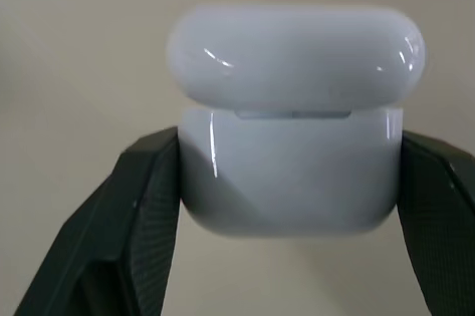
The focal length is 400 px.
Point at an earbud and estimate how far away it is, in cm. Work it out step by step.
Pixel: (292, 152)
Edges: (296, 6), (296, 234)
Apparent size = 234 - 6 = 228 px
Actual size ≈ 4.7 cm
Distance = focal length * actual size / apparent size = 400 * 4.7 / 228 = 8.2 cm
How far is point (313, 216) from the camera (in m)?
0.08
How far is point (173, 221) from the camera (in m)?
0.08
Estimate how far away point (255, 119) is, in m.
0.08
